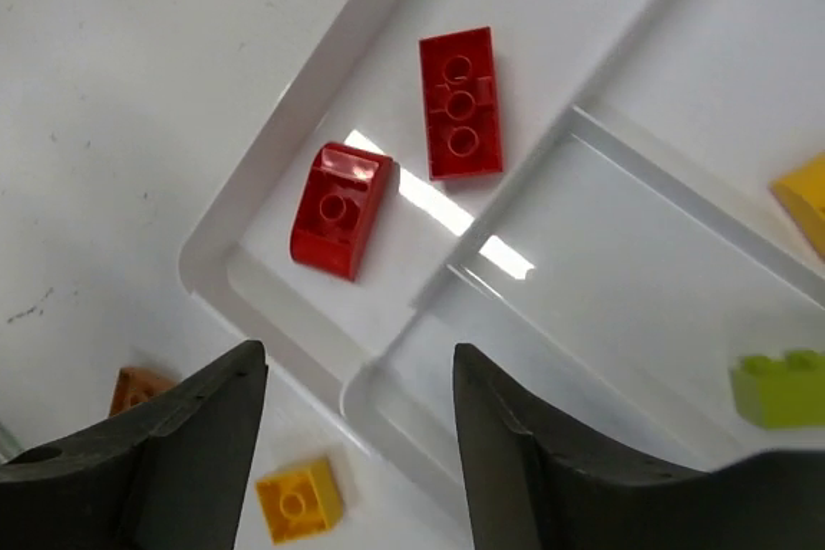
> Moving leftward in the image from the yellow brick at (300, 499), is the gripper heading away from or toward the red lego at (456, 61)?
away from
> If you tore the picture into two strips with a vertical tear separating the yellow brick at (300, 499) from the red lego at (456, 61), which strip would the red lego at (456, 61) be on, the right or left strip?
right
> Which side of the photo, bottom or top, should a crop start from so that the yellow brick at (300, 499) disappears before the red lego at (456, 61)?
bottom
